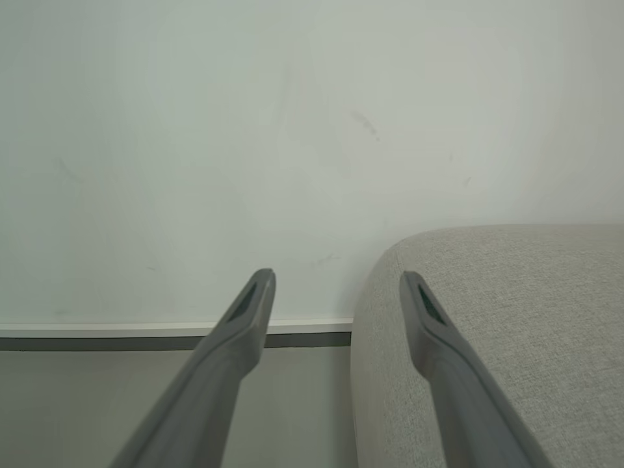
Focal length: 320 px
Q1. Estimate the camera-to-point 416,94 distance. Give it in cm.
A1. 42.1cm.

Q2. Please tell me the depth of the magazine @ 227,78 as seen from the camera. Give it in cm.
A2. Not visible.

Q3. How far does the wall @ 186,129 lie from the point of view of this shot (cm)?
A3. 45.2cm.

